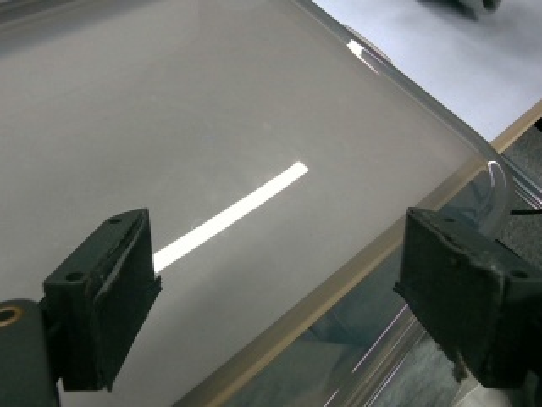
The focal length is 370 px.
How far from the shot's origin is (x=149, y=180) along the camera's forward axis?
14.9 cm

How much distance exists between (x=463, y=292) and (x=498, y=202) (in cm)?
13.2

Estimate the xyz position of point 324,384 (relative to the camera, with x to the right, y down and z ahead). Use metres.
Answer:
(0.018, 0.062, 0.127)

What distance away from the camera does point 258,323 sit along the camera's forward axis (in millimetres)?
133

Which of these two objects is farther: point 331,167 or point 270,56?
point 270,56

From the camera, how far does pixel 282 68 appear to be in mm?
201

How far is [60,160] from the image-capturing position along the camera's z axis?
0.14 meters

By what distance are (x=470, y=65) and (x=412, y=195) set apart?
125 millimetres

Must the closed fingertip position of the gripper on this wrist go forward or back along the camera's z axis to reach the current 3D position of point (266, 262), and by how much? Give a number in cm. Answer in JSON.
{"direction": "forward", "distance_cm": 3.2}

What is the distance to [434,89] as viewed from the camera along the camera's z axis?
0.733ft

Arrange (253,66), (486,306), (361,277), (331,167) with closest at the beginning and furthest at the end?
1. (486,306)
2. (361,277)
3. (331,167)
4. (253,66)

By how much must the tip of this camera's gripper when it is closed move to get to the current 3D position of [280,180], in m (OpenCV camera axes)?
(0.001, -0.017, 0.052)

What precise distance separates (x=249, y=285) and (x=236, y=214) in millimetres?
30

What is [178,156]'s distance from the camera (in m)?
0.16

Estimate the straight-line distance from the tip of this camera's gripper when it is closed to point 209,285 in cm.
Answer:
4.2

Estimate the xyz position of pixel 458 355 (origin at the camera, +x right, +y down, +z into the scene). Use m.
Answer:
(0.038, 0.031, 0.077)

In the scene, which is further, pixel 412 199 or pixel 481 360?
pixel 412 199

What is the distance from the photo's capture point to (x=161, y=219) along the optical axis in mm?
142

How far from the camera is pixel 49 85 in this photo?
16.0cm

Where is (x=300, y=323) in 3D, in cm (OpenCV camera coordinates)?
(1.1, 4.4, 13.5)

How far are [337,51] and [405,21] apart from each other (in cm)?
7.0

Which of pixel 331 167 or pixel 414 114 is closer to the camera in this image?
pixel 331 167

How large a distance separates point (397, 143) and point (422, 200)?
3.4cm

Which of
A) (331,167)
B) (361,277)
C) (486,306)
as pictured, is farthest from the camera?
(331,167)

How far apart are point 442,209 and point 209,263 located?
4.47 inches

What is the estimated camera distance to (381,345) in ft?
0.45

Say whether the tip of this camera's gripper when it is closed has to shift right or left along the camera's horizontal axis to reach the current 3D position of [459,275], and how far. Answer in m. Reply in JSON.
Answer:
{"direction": "right", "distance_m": 0.035}
